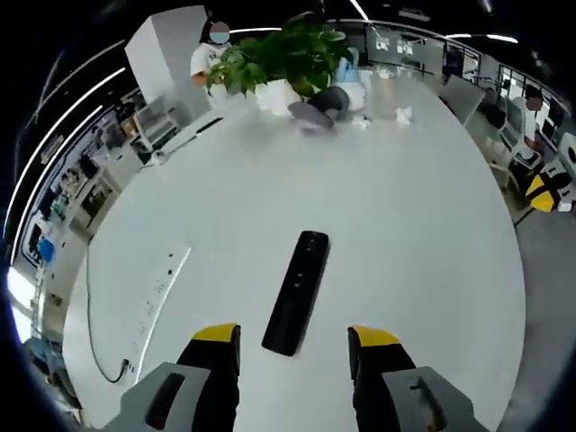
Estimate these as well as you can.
please estimate depth for the spot at pixel (247, 266) -> 24.3 cm.
please estimate depth for the spot at pixel (208, 284) -> 23.7 cm.
please estimate depth for the spot at pixel (353, 136) -> 37.4 cm.
